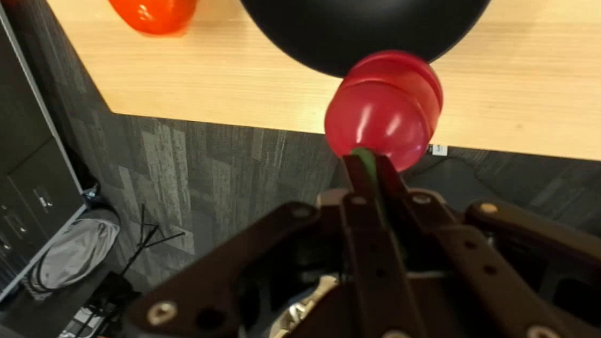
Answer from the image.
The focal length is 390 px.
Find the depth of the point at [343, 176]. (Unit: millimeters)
148
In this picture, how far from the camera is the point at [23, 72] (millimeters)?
1693
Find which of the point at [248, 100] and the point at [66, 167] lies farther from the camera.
point at [66, 167]
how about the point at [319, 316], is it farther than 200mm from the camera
no
